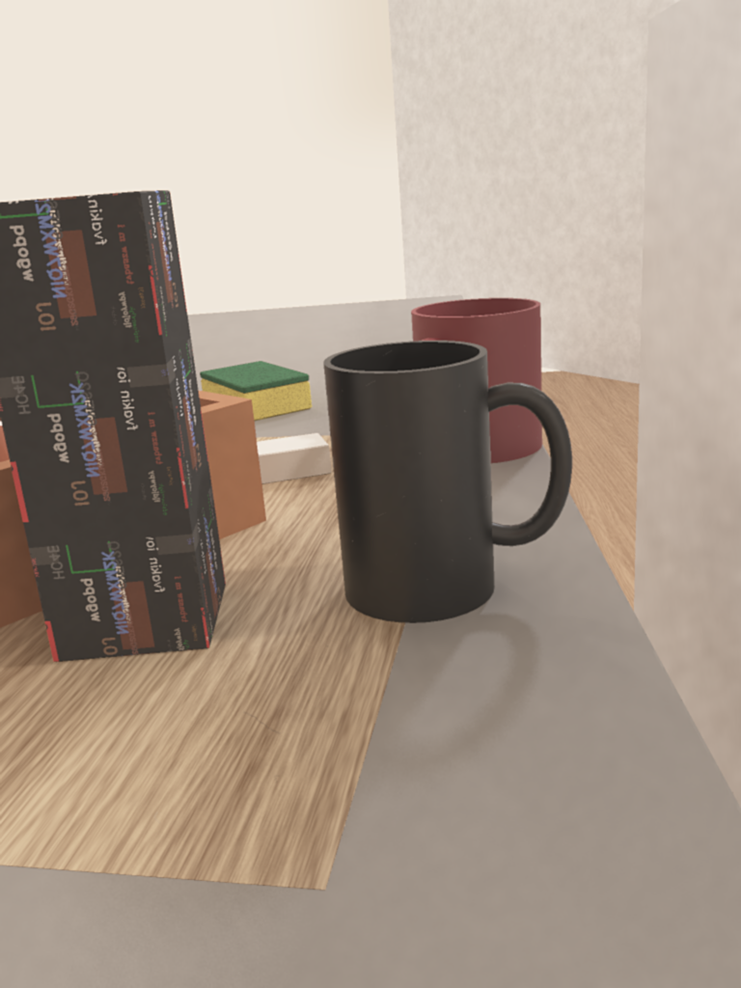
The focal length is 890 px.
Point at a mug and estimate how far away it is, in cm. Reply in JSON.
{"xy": [426, 476], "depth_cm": 37.7}
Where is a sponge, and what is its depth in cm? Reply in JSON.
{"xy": [261, 387], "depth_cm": 76.7}
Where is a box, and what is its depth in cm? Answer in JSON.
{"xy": [293, 458], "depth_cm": 60.5}
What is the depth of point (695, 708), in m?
1.323
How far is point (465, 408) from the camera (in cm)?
37.6
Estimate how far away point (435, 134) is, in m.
5.380
